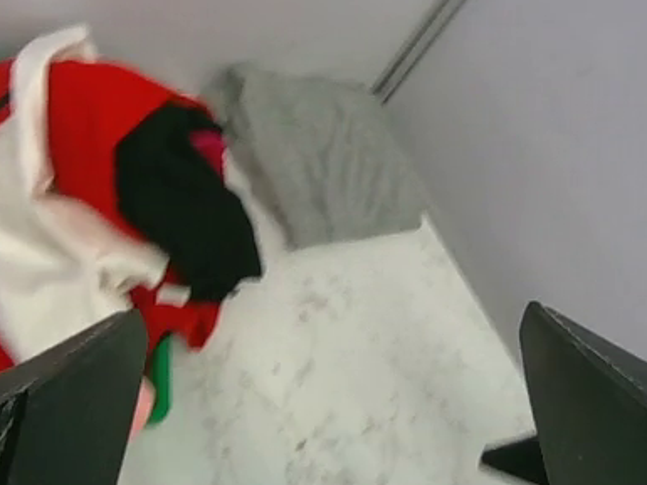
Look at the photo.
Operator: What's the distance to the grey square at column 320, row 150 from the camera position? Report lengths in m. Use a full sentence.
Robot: The camera sees the grey square at column 320, row 150 at a depth of 0.864 m.
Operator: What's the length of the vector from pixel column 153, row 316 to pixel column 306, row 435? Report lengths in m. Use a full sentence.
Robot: The segment joining pixel column 153, row 316 and pixel column 306, row 435 has a length of 0.210 m.
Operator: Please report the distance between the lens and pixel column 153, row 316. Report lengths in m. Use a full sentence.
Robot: The z-distance from the camera to pixel column 153, row 316 is 0.579 m.
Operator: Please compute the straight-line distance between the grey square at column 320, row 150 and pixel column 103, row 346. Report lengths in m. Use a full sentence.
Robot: The 3D distance between the grey square at column 320, row 150 and pixel column 103, row 346 comes to 0.754 m.
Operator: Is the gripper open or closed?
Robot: It's open.
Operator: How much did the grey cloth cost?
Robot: The photo can't show what the grey cloth cost.
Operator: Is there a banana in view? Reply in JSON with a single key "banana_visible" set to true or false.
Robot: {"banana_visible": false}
